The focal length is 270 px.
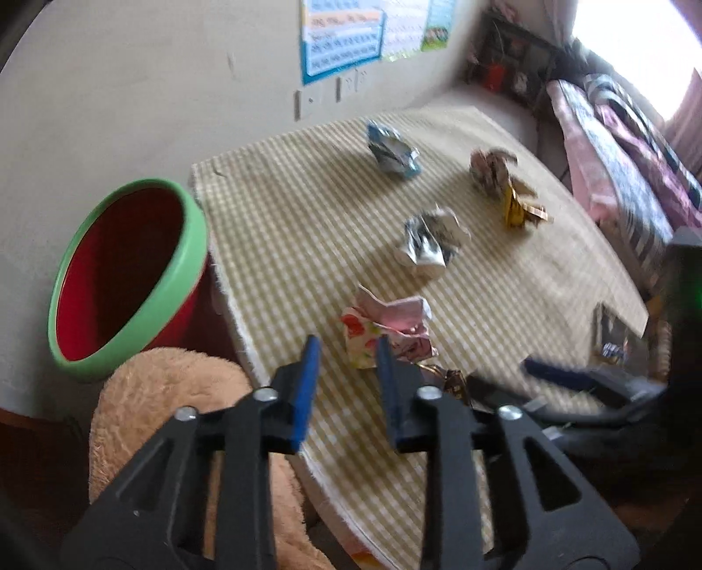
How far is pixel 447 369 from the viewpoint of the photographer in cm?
19.9

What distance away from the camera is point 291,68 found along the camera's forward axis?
0.467 m

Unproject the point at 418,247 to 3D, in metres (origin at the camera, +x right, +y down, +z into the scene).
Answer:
(0.057, -0.024, 0.216)

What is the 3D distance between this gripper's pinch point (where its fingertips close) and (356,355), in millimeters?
57

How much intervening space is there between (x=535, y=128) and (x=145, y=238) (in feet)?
7.287

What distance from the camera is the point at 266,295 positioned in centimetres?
21.9

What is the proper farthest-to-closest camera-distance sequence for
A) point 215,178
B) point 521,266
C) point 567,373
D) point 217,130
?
1. point 217,130
2. point 215,178
3. point 521,266
4. point 567,373

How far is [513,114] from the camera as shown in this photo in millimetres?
1437

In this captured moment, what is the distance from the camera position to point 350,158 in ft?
1.018

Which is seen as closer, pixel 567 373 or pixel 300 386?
pixel 300 386

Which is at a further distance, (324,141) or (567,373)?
(324,141)

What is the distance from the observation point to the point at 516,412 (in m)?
0.063

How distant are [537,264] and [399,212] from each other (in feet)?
0.576

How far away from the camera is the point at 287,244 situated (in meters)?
0.246

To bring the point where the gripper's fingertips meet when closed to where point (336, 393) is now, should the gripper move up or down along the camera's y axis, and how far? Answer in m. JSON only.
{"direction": "down", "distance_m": 0.051}

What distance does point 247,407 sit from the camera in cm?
6.8

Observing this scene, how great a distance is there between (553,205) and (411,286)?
297mm

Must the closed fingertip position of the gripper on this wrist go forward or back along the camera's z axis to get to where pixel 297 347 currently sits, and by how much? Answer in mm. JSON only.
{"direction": "forward", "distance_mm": 71}

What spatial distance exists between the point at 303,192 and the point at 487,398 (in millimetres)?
253

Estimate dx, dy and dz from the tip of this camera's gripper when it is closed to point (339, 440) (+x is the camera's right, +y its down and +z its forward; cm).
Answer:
(-0.7, 8.3, 3.9)

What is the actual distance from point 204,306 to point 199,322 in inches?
0.58

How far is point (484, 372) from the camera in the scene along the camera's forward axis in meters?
0.200

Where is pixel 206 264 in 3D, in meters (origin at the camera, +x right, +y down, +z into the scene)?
(-0.130, -0.012, 0.222)

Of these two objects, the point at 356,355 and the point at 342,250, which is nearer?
the point at 356,355

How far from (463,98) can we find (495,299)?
1.817m

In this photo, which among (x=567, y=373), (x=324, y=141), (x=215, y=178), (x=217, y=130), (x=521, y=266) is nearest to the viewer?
(x=567, y=373)

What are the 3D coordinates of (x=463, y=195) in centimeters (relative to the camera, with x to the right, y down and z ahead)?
(13.9, -10.0, 29.9)
